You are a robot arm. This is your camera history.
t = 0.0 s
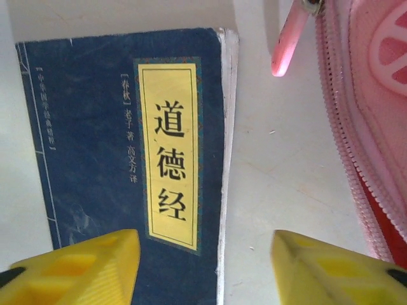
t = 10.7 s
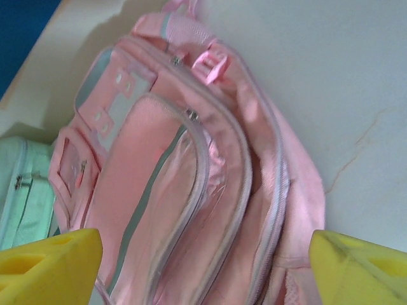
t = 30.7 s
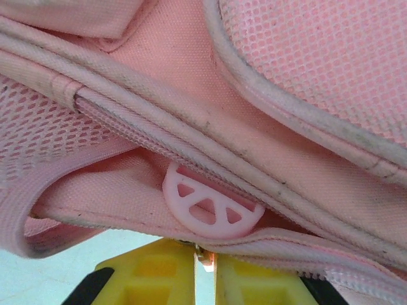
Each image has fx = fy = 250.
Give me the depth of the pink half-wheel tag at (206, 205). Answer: 7.0 centimetres
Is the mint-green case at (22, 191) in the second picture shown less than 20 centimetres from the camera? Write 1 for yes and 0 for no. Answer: 0
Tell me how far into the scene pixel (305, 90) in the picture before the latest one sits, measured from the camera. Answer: 25.6 centimetres
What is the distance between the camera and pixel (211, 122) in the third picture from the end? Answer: 10.8 centimetres
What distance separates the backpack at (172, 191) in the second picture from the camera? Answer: 19.7 centimetres
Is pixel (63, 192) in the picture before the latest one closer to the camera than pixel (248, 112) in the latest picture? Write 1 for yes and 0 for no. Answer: 0
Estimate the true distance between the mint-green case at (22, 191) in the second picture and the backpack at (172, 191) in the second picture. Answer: 44.4 centimetres
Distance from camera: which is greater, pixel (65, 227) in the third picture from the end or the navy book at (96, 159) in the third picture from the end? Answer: pixel (65, 227) in the third picture from the end
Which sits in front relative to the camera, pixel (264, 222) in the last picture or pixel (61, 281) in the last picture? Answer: pixel (264, 222) in the last picture
